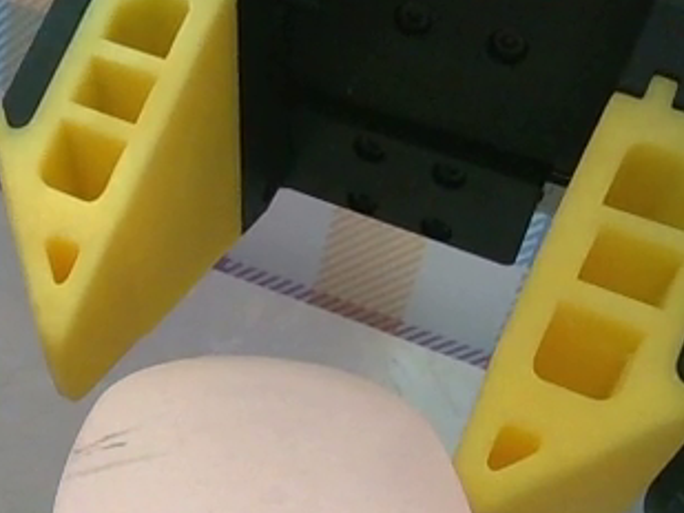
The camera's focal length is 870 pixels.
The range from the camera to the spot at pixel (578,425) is 10.2 cm.
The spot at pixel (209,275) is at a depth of 76.7 cm.
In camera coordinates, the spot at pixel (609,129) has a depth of 11.5 cm.
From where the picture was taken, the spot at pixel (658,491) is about 44.4 cm away.
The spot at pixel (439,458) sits 8.4 cm from the camera.
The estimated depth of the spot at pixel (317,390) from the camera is 9.3 cm.
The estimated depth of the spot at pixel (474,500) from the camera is 10.0 cm.
